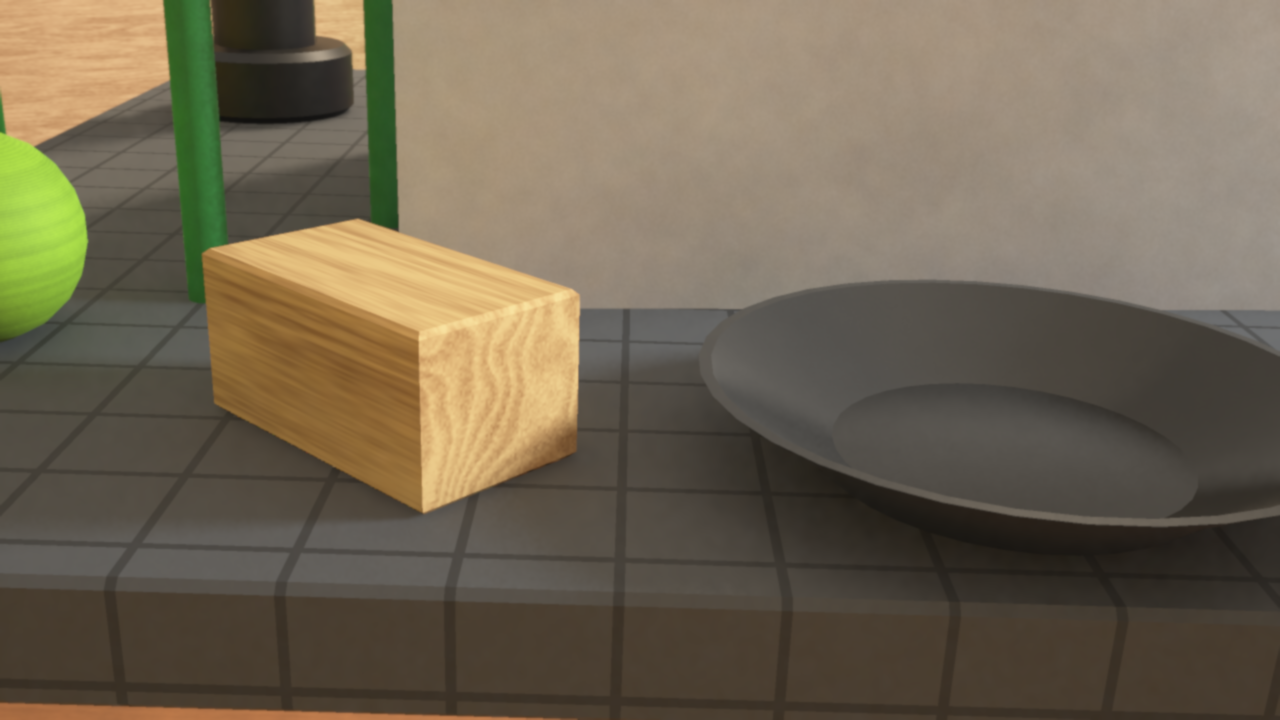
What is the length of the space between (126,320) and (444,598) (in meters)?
0.189

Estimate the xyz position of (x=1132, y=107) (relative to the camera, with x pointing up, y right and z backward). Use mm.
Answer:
(79, 153, -421)

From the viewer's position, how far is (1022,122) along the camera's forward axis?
0.420m

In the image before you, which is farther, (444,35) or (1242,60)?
(1242,60)

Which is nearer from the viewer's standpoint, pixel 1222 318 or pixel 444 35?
pixel 444 35

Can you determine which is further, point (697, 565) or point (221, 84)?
point (221, 84)

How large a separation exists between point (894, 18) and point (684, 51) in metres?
0.064

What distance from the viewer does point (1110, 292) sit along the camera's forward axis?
17.44 inches

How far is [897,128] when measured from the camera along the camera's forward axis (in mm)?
417

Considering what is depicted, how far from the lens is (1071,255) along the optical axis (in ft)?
1.434

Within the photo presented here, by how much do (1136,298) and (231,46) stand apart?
18.25 inches

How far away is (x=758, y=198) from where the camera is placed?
0.420 meters

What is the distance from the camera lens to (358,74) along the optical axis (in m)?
0.839

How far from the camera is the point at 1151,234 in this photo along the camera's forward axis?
43.7 cm

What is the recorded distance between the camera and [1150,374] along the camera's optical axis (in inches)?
14.02

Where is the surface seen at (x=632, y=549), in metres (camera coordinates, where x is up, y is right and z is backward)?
(-0.039, -0.002, -0.281)

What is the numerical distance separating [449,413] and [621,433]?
0.200 ft

